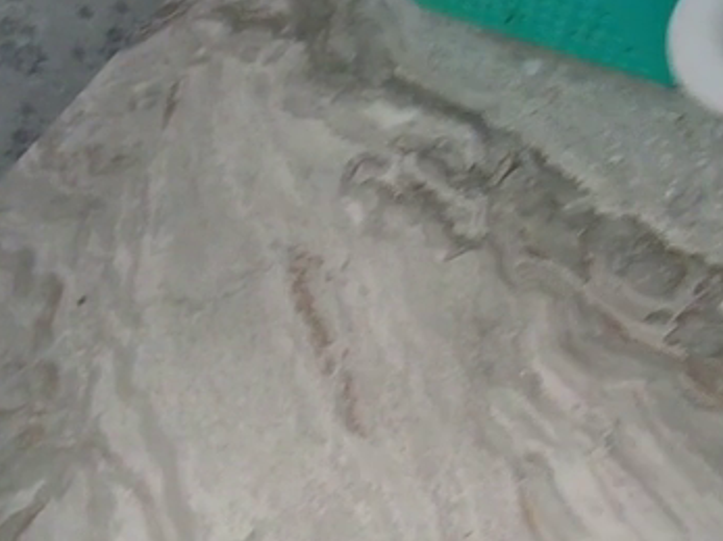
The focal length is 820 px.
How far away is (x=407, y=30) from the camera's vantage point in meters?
0.478

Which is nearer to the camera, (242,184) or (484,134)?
(484,134)

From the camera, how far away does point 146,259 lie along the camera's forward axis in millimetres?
483

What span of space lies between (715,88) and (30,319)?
425 millimetres

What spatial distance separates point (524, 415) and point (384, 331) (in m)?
0.083

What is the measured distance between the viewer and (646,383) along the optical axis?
0.290 metres

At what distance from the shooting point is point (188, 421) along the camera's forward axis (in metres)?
0.397

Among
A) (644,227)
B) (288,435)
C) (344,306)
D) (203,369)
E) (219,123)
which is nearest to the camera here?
(644,227)

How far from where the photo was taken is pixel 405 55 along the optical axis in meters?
0.467

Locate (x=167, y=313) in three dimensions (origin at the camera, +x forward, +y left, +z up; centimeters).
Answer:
(44.8, 10.4, -2.4)

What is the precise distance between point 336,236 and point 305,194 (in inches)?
1.66

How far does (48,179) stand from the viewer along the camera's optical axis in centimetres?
59.2

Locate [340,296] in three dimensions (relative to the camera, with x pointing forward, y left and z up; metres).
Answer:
(0.391, 0.009, -0.013)

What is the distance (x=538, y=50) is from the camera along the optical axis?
1.360 ft

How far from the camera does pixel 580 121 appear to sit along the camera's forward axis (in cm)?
37.5

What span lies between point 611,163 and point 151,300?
25.9 centimetres

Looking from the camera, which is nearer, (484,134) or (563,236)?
(563,236)

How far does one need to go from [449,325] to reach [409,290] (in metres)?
0.031

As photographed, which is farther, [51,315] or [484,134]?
[51,315]

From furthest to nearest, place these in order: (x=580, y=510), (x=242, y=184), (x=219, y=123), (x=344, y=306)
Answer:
1. (x=219, y=123)
2. (x=242, y=184)
3. (x=344, y=306)
4. (x=580, y=510)

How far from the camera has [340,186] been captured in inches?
17.08

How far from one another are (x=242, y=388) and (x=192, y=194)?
0.152 m

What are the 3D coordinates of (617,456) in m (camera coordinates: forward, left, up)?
(0.281, -0.091, -0.067)
